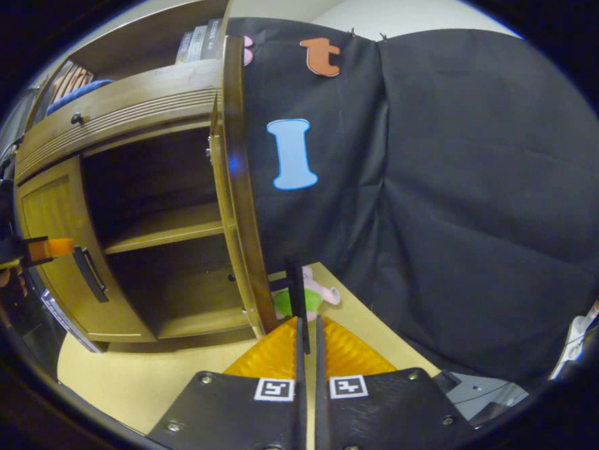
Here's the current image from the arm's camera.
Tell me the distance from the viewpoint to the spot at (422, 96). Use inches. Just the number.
26.0
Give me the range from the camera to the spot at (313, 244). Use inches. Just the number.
38.2
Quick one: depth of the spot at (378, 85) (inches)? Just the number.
32.4
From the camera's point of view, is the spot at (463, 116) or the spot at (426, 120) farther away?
spot at (426, 120)
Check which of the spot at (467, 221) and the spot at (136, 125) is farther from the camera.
spot at (467, 221)
